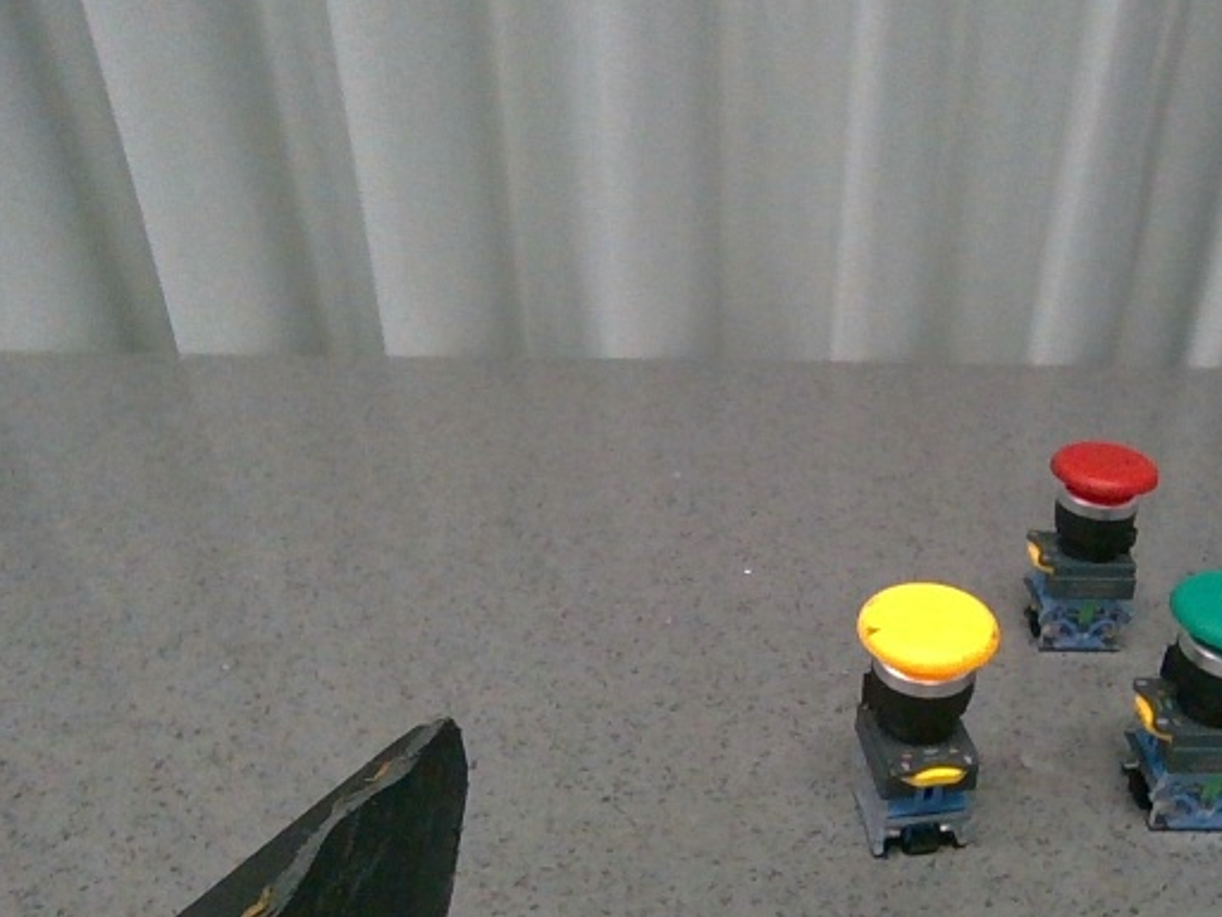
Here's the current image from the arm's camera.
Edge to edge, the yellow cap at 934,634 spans 38 mm.
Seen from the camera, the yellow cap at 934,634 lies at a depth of 259 mm.
